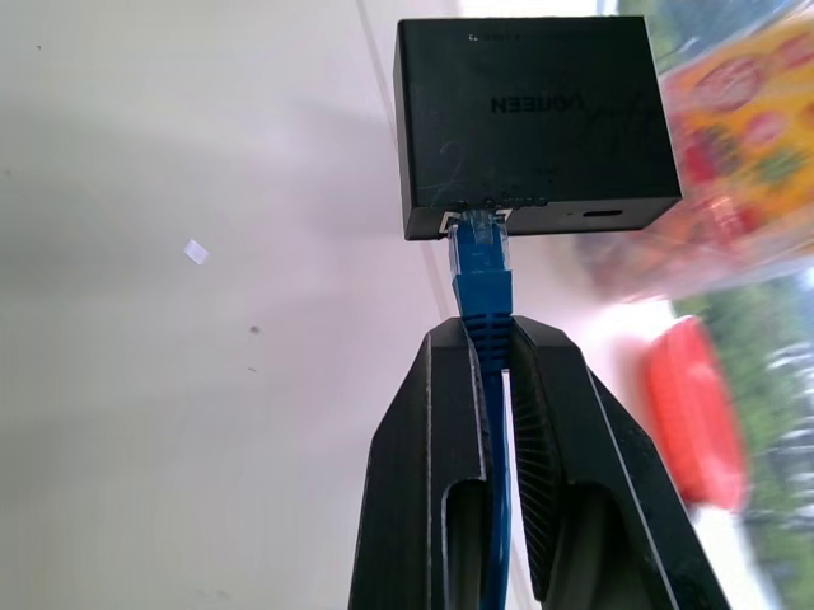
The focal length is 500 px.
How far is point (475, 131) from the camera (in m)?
0.10
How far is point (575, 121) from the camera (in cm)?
9.9
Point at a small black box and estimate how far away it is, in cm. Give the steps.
Location: (529, 117)
Endpoints: (398, 130), (665, 118)
Span in pixels = sqrt((665 - 398)**2 + (130 - 118)**2) = 267 px
Actual span ~ 5.4 cm
Depth = focal length * actual span / span in pixels = 500 * 5.4 / 267 = 10.1 cm
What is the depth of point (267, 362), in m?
0.14
